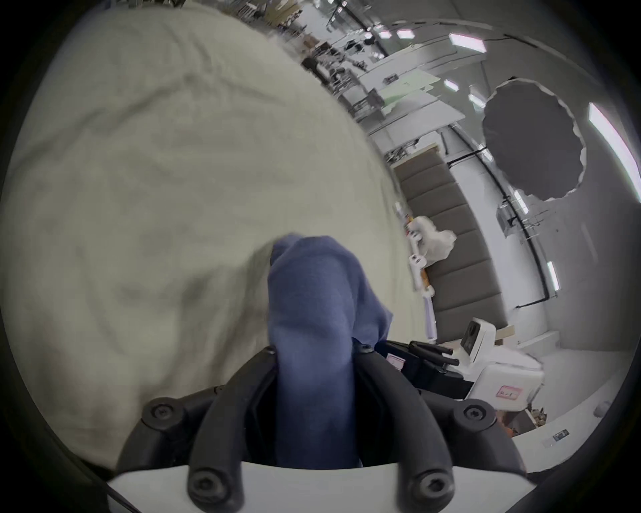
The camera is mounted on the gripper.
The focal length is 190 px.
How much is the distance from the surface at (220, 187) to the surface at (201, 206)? 0.027 metres
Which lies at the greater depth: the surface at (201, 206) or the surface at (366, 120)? the surface at (366, 120)
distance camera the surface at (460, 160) 1.204 metres
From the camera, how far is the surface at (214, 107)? 0.146 metres
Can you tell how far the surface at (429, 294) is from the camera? 0.735 metres
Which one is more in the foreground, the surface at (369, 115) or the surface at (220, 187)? the surface at (220, 187)
